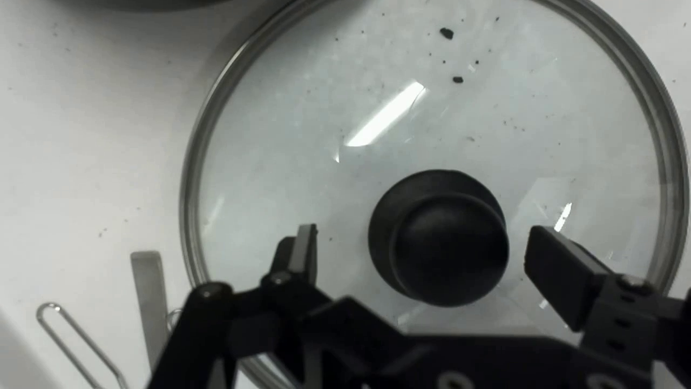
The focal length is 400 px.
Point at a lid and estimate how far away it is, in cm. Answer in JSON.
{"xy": [373, 92], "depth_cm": 20.5}
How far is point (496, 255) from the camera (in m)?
0.167
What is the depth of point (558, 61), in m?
0.199
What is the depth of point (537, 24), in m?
0.197
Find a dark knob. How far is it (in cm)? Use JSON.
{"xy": [438, 226], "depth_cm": 16.7}
